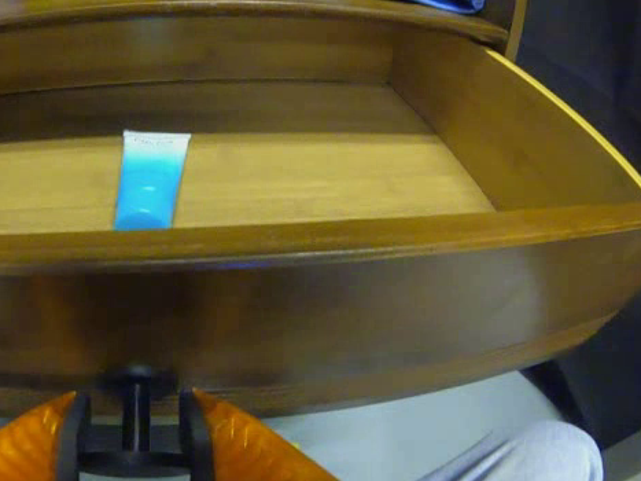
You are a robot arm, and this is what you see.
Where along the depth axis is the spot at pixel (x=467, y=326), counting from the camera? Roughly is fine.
Approx. 16 centimeters

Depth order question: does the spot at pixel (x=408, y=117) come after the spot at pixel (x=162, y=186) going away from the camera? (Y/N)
Y

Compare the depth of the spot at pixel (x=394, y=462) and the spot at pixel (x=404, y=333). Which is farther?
The spot at pixel (x=394, y=462)

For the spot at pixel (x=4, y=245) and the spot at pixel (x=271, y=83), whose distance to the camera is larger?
The spot at pixel (x=271, y=83)

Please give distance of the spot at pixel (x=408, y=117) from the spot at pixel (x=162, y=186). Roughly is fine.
Approx. 23 centimeters

